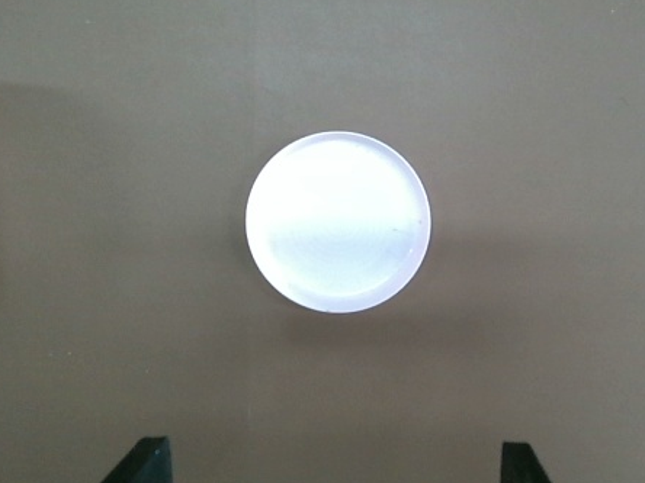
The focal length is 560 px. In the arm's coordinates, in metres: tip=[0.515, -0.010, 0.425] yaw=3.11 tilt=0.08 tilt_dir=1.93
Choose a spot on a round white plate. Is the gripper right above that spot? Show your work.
Round white plate: at (337, 211)
Going straight down, the gripper lands at: (351, 231)
Error right in the image ≈ -0.014 m
Error up in the image ≈ 0.022 m
Image right, in the arm's axes = (cos(yaw), sin(yaw)) = (cos(3.11), sin(3.11)) = (-1.000, 0.032)
Image up, in the arm's axes = (-sin(yaw), cos(yaw)) = (-0.032, -1.000)
Move = error right * image right + error up * image up = -0.014 * (-1.000, 0.032) + 0.022 * (-0.032, -1.000) = (0.013, -0.022) m
Goal = tip + move = (0.515, -0.010) + (0.013, -0.022) = (0.528, -0.032) m
Distance to move = sqrt(0.013^2 + (-0.022)^2) = 0.026 m
Lined up (within 0.02 m)? 0.026 >= 0.02, so no
